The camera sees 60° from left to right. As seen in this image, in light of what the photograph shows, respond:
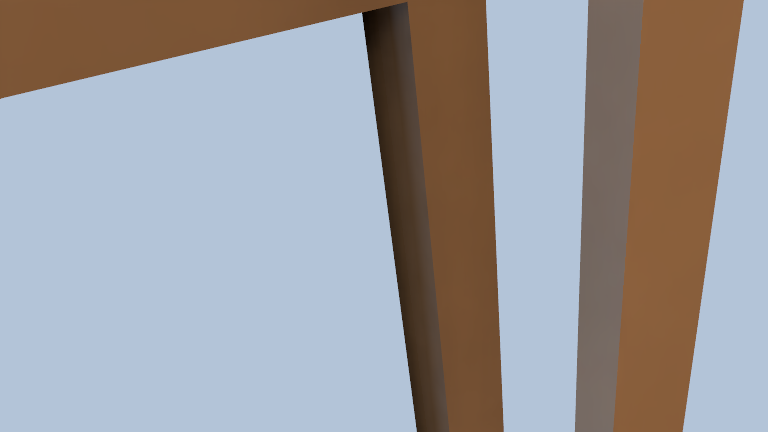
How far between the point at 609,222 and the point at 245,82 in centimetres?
13.5

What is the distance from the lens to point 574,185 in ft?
1.092

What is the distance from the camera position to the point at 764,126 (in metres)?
0.390

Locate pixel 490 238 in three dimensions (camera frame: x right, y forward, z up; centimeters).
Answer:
(4.3, 27.0, -0.9)

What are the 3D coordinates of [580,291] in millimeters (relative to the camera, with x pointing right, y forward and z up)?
(53, 180, -20)

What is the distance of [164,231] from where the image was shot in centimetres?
24.0

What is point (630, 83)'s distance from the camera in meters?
0.140

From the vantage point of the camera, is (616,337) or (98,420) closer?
(616,337)

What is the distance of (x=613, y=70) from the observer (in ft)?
0.470

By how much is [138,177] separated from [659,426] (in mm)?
185

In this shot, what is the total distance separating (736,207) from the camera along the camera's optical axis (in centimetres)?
40.9

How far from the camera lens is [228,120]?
0.773ft

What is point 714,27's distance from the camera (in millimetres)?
143

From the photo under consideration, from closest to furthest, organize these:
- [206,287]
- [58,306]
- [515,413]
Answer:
[58,306]
[206,287]
[515,413]

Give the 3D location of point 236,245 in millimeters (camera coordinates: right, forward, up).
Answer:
(-57, 256, -11)

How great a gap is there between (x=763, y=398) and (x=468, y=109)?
441mm

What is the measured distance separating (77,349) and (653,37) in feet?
0.703

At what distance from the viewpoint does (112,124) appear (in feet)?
0.714

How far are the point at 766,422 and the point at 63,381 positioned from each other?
545 mm

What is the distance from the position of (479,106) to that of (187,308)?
5.28 inches

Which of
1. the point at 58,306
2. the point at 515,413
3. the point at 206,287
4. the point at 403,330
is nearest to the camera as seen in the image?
the point at 58,306

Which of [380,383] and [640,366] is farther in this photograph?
[380,383]

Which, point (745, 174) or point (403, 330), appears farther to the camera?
point (745, 174)
